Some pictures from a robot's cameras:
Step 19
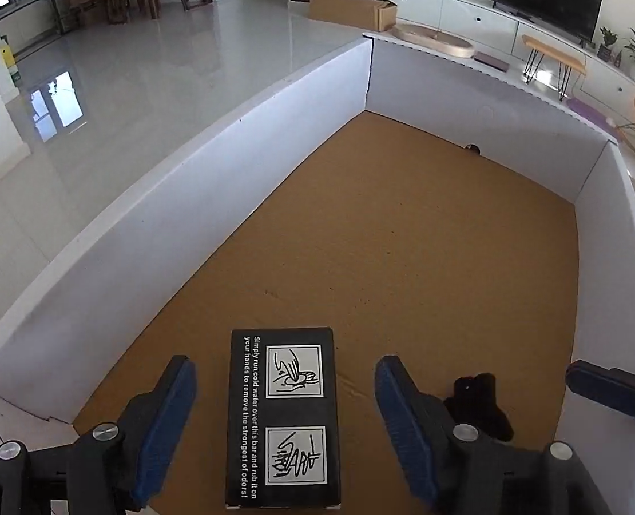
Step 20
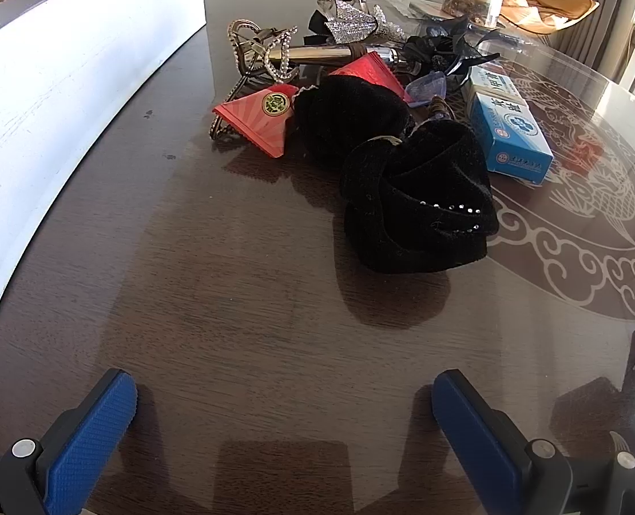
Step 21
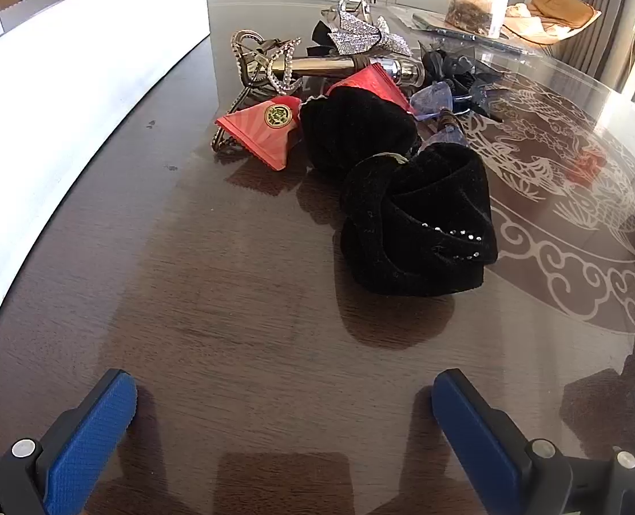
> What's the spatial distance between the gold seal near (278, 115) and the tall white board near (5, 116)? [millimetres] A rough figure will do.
137 mm
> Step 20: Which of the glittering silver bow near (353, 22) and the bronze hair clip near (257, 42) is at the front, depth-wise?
the bronze hair clip
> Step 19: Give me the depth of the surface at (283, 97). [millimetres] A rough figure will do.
241 mm
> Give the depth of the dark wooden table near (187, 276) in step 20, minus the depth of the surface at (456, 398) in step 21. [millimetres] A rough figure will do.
41 mm
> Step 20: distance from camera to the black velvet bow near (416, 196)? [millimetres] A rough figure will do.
119 mm
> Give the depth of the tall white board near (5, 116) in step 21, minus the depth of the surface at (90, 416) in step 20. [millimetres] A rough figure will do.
29 mm
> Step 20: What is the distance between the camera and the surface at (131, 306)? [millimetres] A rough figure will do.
127 mm
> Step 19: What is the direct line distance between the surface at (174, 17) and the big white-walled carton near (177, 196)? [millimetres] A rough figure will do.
3786 mm
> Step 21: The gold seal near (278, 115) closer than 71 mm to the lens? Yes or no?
no
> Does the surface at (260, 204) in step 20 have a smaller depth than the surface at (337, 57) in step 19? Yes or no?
yes
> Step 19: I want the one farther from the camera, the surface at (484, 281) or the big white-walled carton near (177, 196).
the surface at (484, 281)
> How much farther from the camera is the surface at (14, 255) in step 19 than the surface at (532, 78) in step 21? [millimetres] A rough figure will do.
599 mm
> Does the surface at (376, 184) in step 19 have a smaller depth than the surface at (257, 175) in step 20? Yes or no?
no
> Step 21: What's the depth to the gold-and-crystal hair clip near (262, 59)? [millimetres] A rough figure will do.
174 mm
